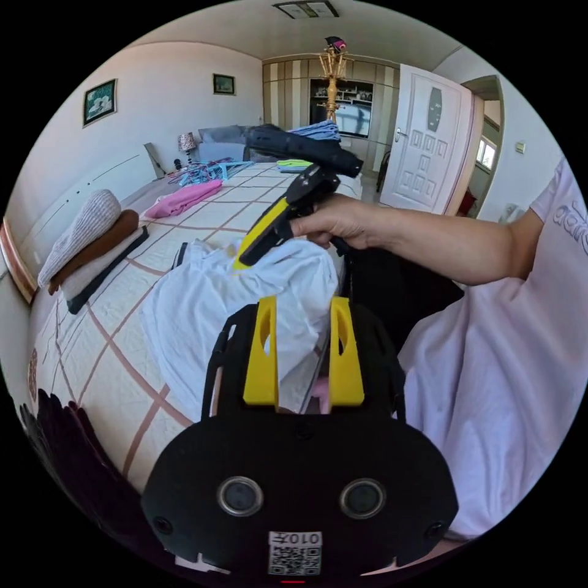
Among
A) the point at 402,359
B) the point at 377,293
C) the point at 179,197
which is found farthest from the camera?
the point at 179,197

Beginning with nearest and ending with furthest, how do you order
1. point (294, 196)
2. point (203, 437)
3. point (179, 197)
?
point (203, 437) < point (294, 196) < point (179, 197)

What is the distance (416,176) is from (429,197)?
354 millimetres

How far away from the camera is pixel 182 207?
21.89 inches

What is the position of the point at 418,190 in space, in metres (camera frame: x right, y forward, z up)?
(1.695, 1.728, 1.512)

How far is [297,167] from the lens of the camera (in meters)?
0.84

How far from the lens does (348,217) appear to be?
0.18 metres

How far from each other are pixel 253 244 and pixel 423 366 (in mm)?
265

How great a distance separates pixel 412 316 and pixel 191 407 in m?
0.42

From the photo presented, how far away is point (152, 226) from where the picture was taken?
0.52 m

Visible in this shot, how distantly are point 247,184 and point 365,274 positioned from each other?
2.393 ft

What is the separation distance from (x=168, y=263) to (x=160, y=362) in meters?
0.26

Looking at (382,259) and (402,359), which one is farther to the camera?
(382,259)

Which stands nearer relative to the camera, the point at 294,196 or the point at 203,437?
the point at 203,437

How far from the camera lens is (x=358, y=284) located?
40.3 cm

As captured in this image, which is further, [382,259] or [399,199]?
[399,199]

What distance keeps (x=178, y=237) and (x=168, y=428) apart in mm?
488

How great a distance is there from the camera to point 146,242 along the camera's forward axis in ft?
1.44

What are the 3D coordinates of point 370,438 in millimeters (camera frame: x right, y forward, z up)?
(24, 42, -45)

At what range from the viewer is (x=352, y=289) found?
0.41 meters

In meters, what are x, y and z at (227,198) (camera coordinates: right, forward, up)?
(-0.281, 0.602, 0.419)

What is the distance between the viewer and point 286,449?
41 millimetres

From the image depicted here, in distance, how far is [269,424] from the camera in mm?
48
